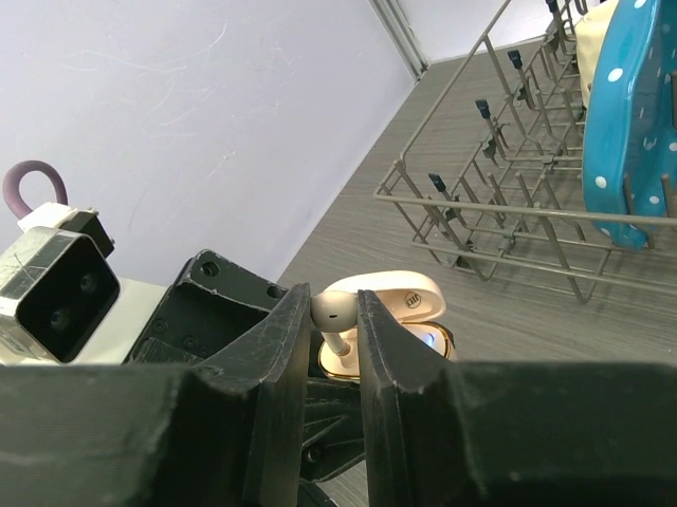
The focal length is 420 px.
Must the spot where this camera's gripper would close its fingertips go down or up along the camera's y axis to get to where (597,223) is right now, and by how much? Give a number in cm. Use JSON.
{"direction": "up", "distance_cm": 3.7}

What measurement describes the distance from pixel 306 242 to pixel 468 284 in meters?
0.313

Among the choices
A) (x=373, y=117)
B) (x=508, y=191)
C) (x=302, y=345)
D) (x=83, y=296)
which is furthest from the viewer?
(x=373, y=117)

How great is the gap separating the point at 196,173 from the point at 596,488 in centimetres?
66.4

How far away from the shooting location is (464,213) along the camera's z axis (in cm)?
51.4

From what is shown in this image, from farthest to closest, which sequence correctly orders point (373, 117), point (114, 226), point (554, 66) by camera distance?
point (373, 117), point (114, 226), point (554, 66)

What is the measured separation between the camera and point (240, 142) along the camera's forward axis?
26.21 inches

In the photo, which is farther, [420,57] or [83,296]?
[420,57]

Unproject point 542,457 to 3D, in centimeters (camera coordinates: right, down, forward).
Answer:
(1.4, 1.5, 2.9)

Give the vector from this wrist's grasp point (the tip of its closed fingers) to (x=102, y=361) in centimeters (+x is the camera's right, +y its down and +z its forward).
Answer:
(-9.2, 2.6, 1.4)

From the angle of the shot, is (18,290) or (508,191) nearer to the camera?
(18,290)

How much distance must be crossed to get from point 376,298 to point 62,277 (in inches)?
4.53

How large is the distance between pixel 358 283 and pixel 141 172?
0.529 m

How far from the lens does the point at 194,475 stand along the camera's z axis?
4.2 cm

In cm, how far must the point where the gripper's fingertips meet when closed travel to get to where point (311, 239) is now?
54.0

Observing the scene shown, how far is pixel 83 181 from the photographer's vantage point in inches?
21.33

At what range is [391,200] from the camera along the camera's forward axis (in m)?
0.346

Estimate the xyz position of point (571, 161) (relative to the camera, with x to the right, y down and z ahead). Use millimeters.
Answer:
(257, -102, 456)

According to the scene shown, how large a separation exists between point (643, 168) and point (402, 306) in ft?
0.916

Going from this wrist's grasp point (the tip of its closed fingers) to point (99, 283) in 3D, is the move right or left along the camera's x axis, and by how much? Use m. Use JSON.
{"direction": "left", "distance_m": 0.097}

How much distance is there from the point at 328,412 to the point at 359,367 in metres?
0.025

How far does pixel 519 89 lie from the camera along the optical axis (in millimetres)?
467

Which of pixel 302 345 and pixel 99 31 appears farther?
pixel 99 31

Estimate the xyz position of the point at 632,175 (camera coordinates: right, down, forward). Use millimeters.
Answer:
(213, -56, 299)

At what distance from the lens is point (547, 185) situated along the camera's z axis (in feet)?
1.351

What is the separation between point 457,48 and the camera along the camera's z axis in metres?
0.774

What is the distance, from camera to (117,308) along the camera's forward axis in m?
0.183
